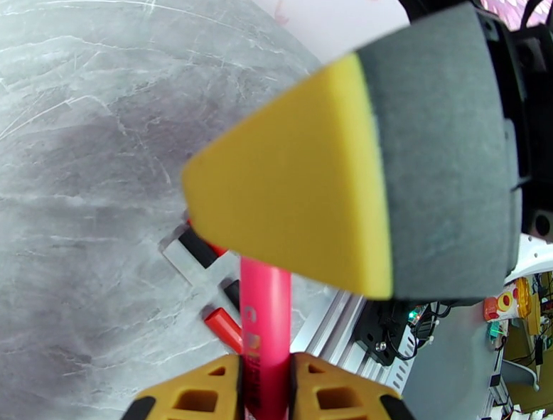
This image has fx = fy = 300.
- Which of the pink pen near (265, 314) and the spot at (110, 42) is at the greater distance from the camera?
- I'd go with the spot at (110, 42).
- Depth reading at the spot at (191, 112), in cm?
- 27.0 centimetres from the camera.
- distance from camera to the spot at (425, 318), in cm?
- It's about 34.8 centimetres away.
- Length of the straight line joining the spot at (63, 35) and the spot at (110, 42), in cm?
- 6.2 centimetres
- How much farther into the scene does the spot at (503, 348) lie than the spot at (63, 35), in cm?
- Just about 31.3 centimetres.
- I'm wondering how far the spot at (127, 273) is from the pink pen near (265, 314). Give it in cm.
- About 14.9 centimetres.
